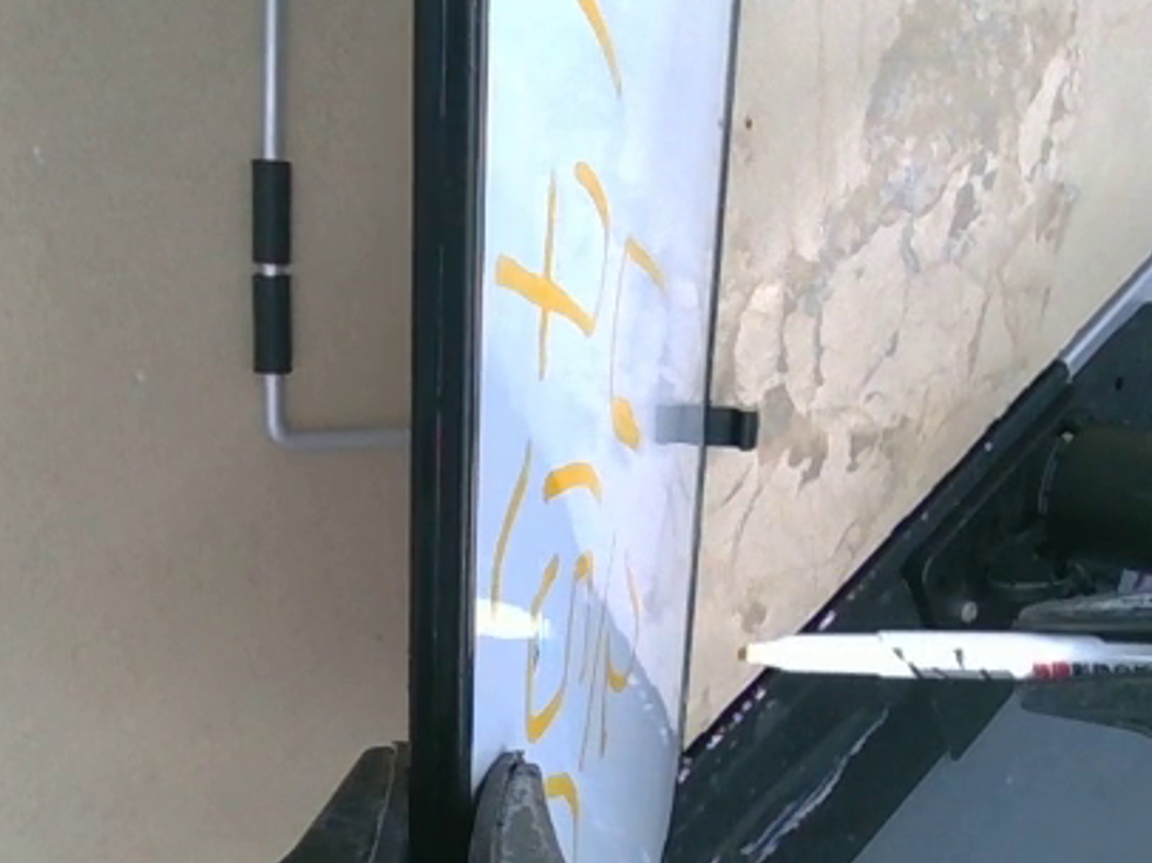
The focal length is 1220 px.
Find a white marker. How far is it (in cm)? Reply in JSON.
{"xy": [932, 654], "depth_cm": 26.4}
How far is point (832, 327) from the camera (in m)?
0.459
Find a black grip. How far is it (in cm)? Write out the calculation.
Pixel: (270, 285)
Edge pixels: (272, 276), (272, 373)
Size in pixels = 373 - 276 = 97 px
Physical size: about 2.6 cm
Depth = focal length * physical size / size in pixels = 1220 * 2.6 / 97 = 32.7 cm
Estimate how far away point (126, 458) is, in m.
0.315
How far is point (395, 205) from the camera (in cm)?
34.2
